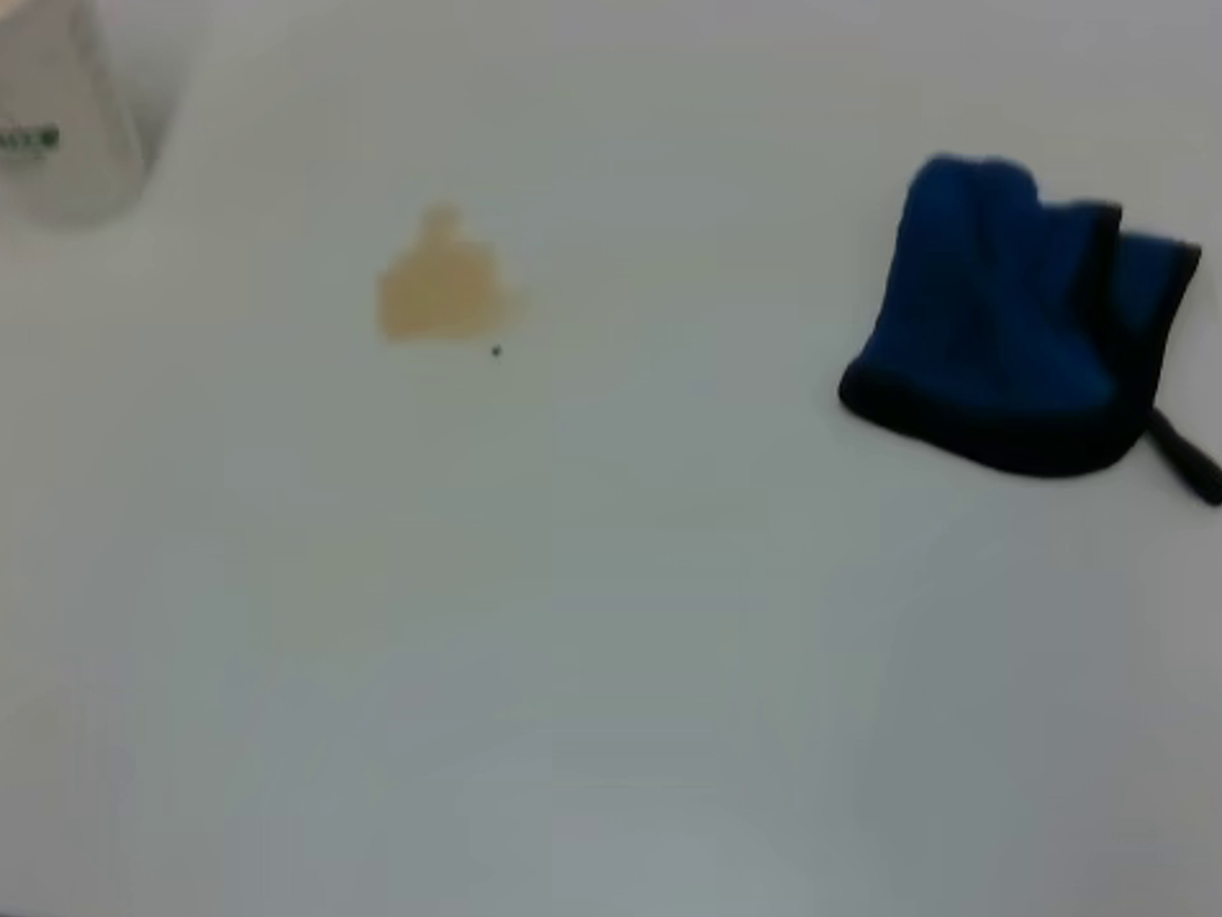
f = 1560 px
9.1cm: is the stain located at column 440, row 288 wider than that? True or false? false
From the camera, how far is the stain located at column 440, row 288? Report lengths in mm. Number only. 608
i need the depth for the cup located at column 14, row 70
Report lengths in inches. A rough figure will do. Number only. 22
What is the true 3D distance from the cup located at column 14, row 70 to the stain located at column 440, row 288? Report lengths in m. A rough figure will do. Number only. 0.17
